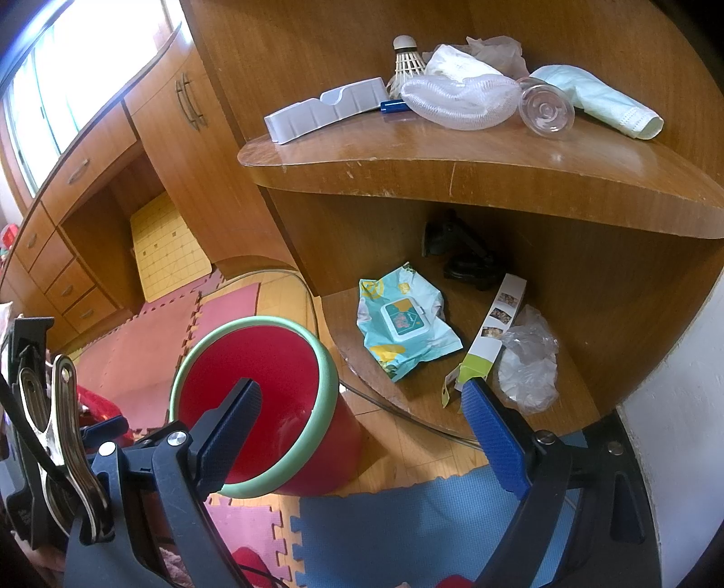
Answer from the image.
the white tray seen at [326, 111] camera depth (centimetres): 20.3
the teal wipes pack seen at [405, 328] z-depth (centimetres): 44.2
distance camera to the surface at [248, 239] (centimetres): 76.3
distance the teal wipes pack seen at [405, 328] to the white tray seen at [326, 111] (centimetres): 33.4
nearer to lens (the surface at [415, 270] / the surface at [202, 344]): surface at [202, 344]
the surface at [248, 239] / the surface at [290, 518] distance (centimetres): 72.5
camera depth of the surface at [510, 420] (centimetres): 7.8
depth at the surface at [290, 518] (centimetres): 38.5
